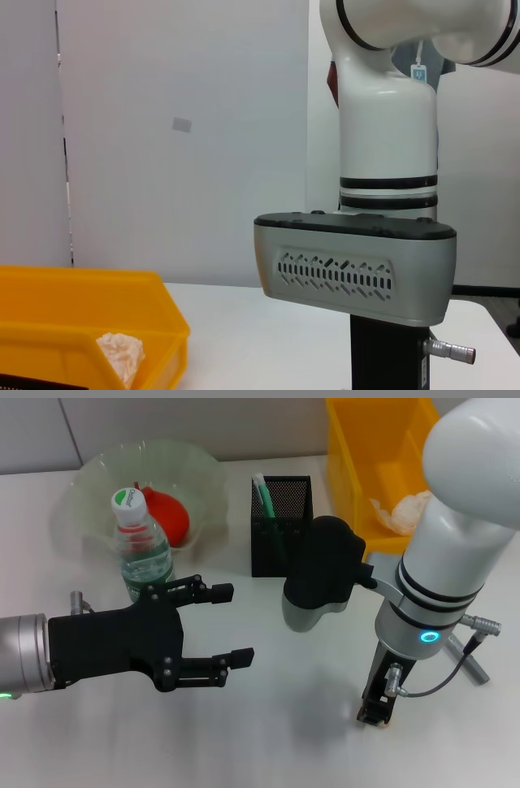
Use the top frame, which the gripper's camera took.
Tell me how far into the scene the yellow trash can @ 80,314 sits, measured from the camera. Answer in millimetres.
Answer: 512 millimetres, roughly.
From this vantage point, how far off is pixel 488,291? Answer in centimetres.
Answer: I'd estimate 262.3 centimetres.
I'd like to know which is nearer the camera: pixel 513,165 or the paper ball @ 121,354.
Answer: The paper ball @ 121,354 is the nearer one.
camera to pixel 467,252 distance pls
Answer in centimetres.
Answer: Approximately 259.1 centimetres.
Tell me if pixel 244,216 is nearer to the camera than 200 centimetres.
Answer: yes
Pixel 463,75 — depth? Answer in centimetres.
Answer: Maybe 237.4 centimetres.
